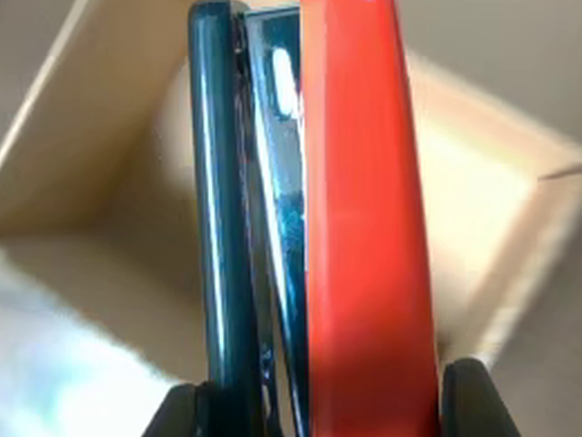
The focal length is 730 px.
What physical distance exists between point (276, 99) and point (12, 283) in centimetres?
34.2

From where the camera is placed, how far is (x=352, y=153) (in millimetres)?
73

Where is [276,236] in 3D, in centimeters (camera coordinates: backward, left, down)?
(-8.1, 0.2, 0.2)

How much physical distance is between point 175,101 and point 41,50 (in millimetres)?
82

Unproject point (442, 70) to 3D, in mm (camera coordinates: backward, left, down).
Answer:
(-238, -51, -49)

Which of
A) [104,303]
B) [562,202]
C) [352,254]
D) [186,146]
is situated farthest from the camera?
[186,146]

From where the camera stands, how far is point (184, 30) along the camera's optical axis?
1.134 feet

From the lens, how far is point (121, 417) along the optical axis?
0.377 m

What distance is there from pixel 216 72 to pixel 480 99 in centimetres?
17.1

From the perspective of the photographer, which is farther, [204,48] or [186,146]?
[186,146]

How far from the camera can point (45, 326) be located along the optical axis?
38.5 cm

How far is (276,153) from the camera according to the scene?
8.1 centimetres

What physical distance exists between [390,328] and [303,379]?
13 millimetres

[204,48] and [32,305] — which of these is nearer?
[204,48]

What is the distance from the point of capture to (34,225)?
0.323 meters

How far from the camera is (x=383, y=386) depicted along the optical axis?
0.233 ft

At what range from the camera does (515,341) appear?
1.097ft

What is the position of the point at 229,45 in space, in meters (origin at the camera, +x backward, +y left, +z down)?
(-0.083, 0.007, -0.020)

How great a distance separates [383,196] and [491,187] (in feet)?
0.897

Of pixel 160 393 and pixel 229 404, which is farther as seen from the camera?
pixel 160 393

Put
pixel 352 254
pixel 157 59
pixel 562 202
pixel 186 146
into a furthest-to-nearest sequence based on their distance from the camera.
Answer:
pixel 186 146 → pixel 157 59 → pixel 562 202 → pixel 352 254

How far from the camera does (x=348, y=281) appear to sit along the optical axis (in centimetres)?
7.2
